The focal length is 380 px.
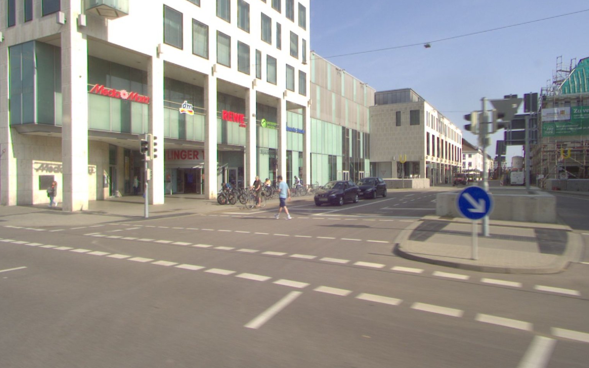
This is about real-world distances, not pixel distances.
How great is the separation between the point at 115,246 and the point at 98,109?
18330 mm

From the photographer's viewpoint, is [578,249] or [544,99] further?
[544,99]

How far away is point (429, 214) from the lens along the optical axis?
1607 centimetres

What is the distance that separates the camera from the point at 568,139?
178 ft

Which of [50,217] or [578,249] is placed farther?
[50,217]

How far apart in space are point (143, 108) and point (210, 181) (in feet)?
23.0

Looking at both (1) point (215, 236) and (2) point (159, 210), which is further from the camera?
(2) point (159, 210)

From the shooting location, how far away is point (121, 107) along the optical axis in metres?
25.9

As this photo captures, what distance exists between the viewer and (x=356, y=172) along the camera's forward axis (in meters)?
74.3

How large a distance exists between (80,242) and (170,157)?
26.3 m

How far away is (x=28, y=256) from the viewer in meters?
7.92

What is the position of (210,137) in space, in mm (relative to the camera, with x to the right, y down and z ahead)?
(-6392, -3426, 28681)

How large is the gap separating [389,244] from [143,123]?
76.9 feet

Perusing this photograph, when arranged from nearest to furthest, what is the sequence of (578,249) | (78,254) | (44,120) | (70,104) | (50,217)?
(78,254) < (578,249) < (50,217) < (70,104) < (44,120)

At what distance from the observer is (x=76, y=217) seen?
17.2 metres

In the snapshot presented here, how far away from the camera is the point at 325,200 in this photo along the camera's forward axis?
2163 centimetres

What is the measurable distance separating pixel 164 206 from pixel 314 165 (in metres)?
29.5

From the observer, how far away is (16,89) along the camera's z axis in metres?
22.2

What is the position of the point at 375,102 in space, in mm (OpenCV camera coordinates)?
(15579, -15008, 71720)

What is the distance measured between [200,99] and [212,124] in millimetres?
4550

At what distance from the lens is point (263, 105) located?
132 feet

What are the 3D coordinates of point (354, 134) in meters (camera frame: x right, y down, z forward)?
(11.29, -8.89, 70.57)

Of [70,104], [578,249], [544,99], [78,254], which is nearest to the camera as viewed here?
[78,254]
